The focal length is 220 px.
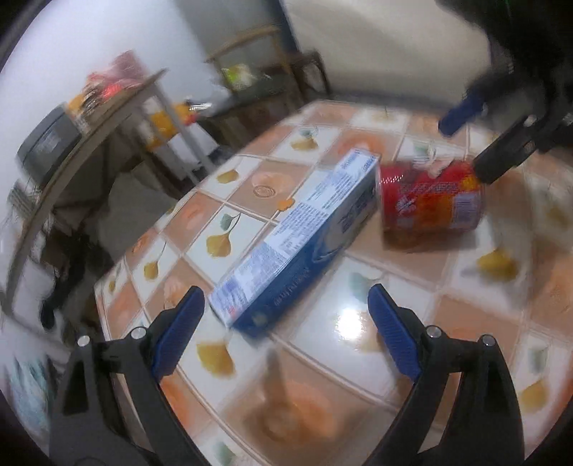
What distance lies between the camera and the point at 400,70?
1019mm

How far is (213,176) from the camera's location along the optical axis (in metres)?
0.38

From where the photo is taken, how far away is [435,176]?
13.3cm

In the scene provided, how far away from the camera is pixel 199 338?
19.6 centimetres

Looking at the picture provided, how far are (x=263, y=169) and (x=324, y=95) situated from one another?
4.992ft

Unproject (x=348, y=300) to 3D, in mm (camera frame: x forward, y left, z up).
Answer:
(171, -51, -58)

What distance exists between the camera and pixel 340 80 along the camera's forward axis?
1.39 meters

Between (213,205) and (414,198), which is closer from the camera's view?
(414,198)

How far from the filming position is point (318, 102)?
0.42m

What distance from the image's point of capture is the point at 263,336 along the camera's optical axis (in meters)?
0.18

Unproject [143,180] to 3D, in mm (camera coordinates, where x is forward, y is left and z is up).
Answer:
(1053, 831, 287)

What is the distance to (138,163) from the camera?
102.3 cm

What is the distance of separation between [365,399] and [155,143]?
1.83 meters

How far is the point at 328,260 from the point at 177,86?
2104mm

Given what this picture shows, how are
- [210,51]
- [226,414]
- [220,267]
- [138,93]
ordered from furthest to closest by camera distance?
1. [210,51]
2. [138,93]
3. [220,267]
4. [226,414]

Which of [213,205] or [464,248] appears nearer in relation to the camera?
[464,248]

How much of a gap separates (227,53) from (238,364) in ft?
6.74

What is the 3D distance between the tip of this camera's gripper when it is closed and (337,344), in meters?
0.07

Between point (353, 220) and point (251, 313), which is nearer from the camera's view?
point (251, 313)

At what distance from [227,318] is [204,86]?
217.6 cm

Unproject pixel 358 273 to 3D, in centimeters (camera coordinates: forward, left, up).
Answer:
(18.2, -6.2, -3.8)

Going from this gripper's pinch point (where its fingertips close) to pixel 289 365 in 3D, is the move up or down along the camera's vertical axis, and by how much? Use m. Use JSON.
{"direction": "down", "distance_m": 0.074}

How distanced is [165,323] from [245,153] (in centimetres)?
35.4

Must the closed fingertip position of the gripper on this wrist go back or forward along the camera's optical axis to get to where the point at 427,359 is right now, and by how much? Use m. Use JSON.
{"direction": "back", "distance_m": 0.073}

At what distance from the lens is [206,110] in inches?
55.47

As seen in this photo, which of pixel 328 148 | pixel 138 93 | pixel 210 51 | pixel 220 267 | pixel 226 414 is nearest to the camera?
pixel 226 414

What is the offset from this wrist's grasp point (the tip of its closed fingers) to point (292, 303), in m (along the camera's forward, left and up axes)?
(0.056, -0.005, -0.030)
